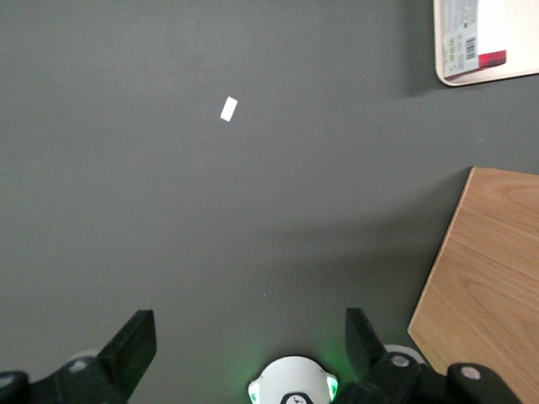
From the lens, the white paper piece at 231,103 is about 21.9 inches away.
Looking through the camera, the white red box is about 18.5 inches away.
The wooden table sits 19.2 inches from the camera.
